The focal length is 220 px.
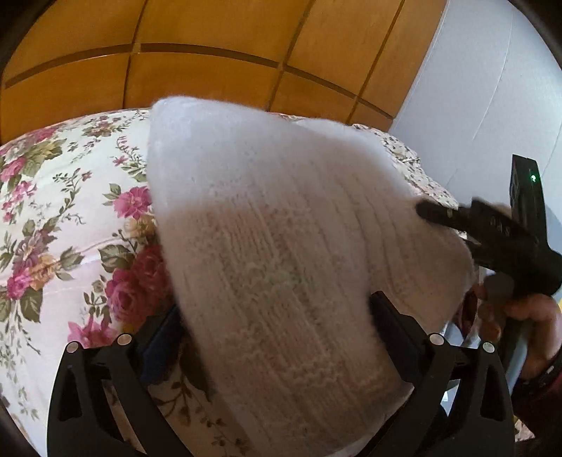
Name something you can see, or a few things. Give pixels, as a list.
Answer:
- flowered bedspread [63, 218]
- white knitted garment [281, 246]

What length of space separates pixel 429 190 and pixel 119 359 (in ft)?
2.419

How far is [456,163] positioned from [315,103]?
725mm

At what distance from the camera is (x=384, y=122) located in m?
0.891

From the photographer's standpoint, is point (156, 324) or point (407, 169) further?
point (407, 169)

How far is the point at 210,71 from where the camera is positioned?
0.380m

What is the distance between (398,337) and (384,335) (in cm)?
1.3

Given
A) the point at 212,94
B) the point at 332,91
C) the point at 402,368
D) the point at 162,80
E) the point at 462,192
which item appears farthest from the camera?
the point at 462,192

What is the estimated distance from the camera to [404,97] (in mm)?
809

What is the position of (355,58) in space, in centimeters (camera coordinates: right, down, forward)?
(25.3, -60.6, 52.9)

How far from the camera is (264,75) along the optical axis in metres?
0.460

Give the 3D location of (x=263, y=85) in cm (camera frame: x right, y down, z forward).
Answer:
(-4.9, -40.4, 48.4)

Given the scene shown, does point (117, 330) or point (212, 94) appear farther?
point (212, 94)

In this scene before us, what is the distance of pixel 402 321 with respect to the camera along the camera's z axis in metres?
0.082

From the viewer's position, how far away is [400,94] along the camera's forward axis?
77.7cm

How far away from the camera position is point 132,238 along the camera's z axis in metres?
0.116

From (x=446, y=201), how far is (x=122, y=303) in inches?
31.84

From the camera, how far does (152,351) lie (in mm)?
64
